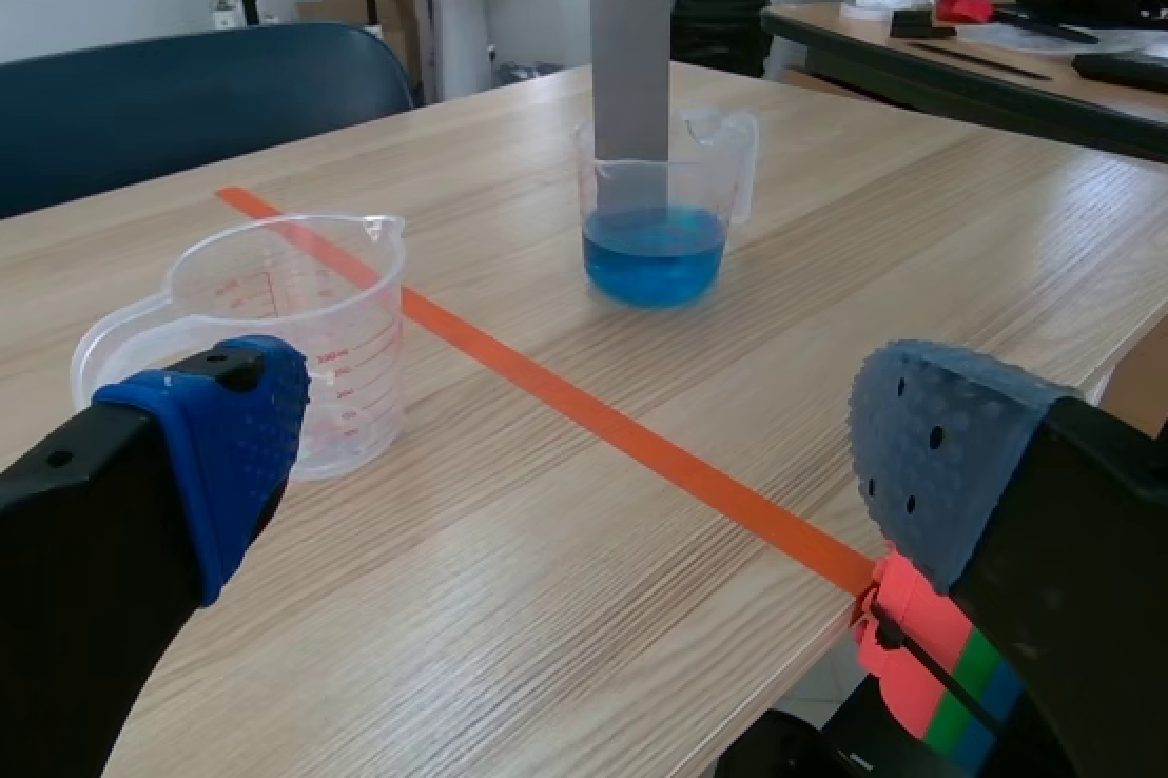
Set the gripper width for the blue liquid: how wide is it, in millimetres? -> The physical width of the blue liquid comes out to 73mm.
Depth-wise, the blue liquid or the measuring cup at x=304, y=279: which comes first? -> Between the blue liquid and the measuring cup at x=304, y=279, the one that comes first in depth is the measuring cup.
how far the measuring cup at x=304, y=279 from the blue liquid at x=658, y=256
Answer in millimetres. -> The direct distance between the measuring cup at x=304, y=279 and the blue liquid at x=658, y=256 works out to 185mm.
